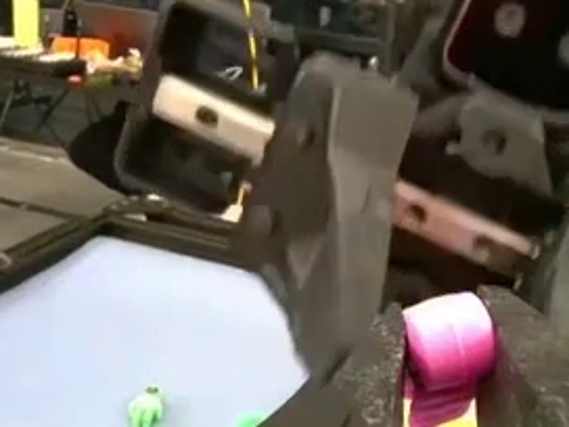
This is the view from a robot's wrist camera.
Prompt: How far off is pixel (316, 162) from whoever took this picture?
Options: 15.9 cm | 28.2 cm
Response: 15.9 cm

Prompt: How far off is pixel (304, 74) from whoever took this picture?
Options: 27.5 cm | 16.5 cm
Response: 16.5 cm

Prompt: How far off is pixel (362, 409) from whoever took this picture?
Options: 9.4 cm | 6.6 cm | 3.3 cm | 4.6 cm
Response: 6.6 cm

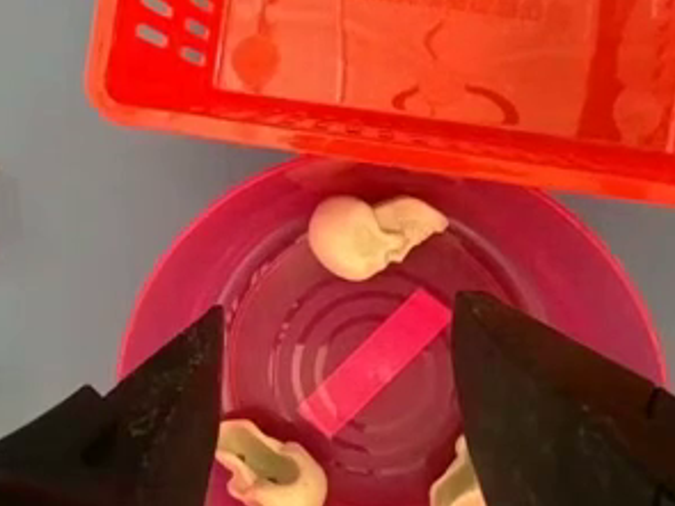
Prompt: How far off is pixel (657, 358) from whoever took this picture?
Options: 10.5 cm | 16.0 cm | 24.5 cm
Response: 16.0 cm

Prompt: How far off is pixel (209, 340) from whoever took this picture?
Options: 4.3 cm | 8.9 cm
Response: 8.9 cm

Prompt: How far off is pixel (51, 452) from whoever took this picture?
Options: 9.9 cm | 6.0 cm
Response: 6.0 cm

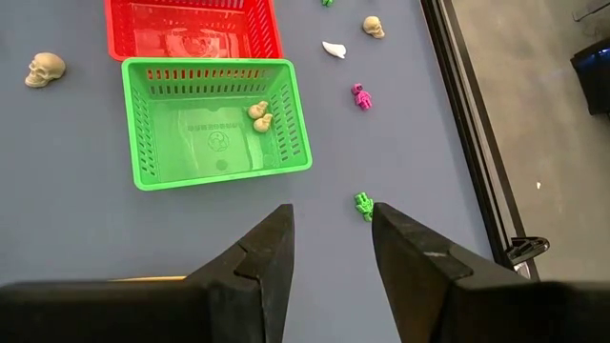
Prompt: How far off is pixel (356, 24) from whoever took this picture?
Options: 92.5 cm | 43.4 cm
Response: 43.4 cm

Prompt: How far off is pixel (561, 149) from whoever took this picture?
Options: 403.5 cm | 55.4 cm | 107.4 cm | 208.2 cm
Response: 208.2 cm

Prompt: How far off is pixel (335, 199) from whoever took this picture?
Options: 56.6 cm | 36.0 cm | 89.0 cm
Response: 36.0 cm

